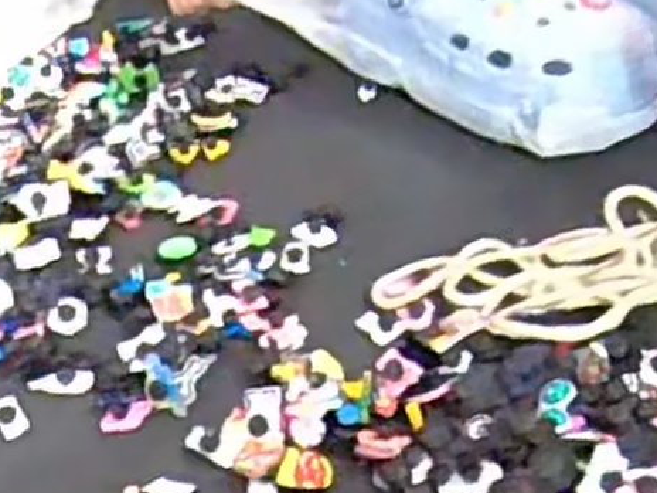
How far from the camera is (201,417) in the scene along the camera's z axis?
1.964 ft

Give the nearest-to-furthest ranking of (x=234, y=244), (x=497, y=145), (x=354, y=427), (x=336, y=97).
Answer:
(x=354, y=427) < (x=234, y=244) < (x=497, y=145) < (x=336, y=97)

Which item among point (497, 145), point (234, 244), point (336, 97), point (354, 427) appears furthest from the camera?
point (336, 97)

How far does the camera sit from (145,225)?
752 millimetres

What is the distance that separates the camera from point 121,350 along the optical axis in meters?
0.64

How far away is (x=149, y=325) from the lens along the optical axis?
654mm

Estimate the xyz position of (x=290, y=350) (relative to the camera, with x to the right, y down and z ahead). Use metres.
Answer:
(-0.021, 0.059, 0.639)

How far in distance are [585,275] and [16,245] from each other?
367 millimetres

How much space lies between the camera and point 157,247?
727mm

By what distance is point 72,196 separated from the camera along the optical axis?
30.50 inches

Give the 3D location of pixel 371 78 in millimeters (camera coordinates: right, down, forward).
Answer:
(33, -129, 875)

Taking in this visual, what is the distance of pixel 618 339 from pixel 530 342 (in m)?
0.05

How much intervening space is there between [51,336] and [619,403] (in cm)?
32.4

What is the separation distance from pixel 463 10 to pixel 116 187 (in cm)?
26.9

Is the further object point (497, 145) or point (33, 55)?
point (33, 55)

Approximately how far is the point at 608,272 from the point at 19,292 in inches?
13.89

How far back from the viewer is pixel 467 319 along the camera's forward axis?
25.13 inches

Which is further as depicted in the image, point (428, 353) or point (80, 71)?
point (80, 71)

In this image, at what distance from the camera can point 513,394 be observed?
1.956ft

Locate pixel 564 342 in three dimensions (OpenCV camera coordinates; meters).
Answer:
(0.127, 0.052, 0.612)

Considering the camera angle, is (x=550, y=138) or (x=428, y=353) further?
(x=550, y=138)

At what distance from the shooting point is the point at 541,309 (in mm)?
634

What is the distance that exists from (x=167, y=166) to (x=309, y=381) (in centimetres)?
27.9
